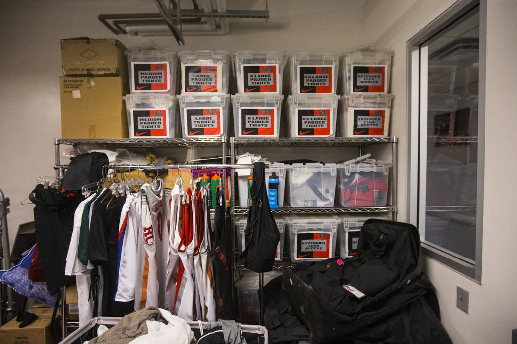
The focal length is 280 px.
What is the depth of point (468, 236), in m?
1.80
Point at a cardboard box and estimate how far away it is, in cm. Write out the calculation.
Location: (93, 107)
Endpoints: (61, 102), (125, 111)
Apparent span = √((125 − 61)² + (111 − 102)²) = 65 px
Actual span ≈ 47.2 cm
Distance = focal length × actual span / apparent span = 280 × 47.2 / 65 = 203.3 cm
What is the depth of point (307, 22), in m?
2.52
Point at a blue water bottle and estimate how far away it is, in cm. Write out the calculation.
Location: (273, 191)
Endpoints: (273, 172), (273, 208)
Apparent span = 208 − 172 = 36 px
Actual span ≈ 25.2 cm
Distance = focal length × actual span / apparent span = 280 × 25.2 / 36 = 196.0 cm
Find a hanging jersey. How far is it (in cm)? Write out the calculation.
Location: (205, 262)
Endpoints: (203, 187), (209, 321)
Apparent span = √((209 − 203)² + (321 − 187)²) = 134 px
Actual span ≈ 78.4 cm
Distance = focal length × actual span / apparent span = 280 × 78.4 / 134 = 163.8 cm
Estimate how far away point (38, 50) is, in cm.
248.7
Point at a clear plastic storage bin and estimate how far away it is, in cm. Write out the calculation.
Location: (365, 115)
Endpoints: (339, 119), (391, 111)
Apparent span = √((391 − 339)² + (119 − 111)²) = 53 px
Actual span ≈ 38.4 cm
Distance = focal length × actual span / apparent span = 280 × 38.4 / 53 = 202.9 cm
